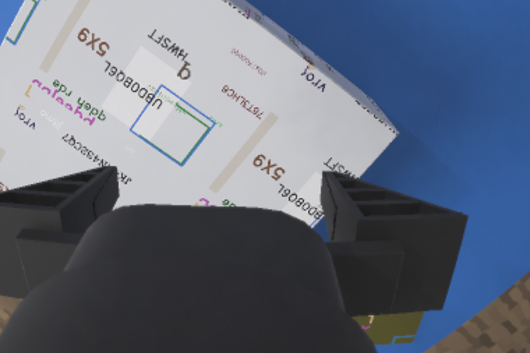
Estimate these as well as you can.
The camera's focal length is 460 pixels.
Prompt: What is the separation between the fingertips and the box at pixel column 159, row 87?
Response: Approximately 2.6 in

Prompt: How far is it, along the gripper's heading, from the fingertips to the spot at pixel column 183, row 148?
Response: Approximately 2.2 in

Prompt: Should the end effector go left or right so it's aligned with the spot at pixel column 183, row 148?
Response: Left

